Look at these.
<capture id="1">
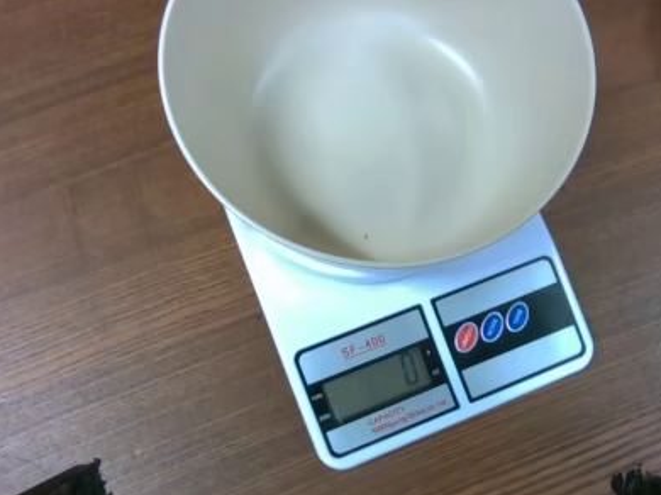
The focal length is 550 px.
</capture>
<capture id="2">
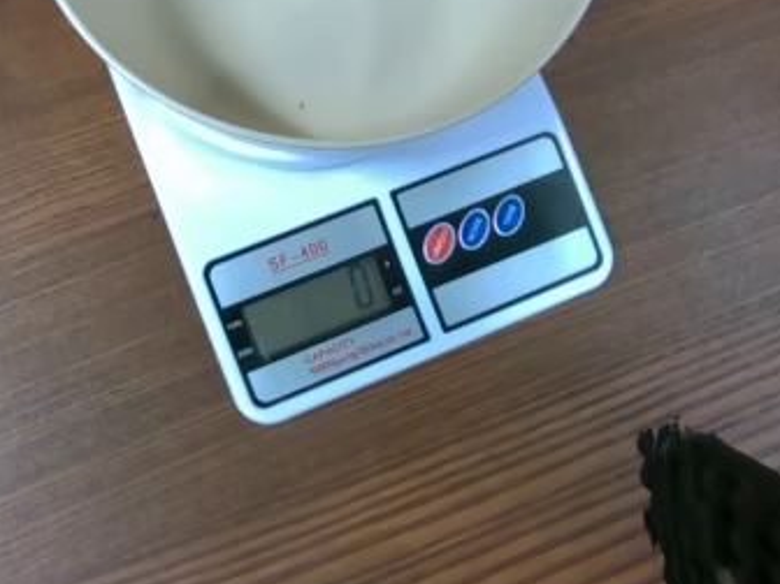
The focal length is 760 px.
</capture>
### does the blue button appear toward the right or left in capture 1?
right

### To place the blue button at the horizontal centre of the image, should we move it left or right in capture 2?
left

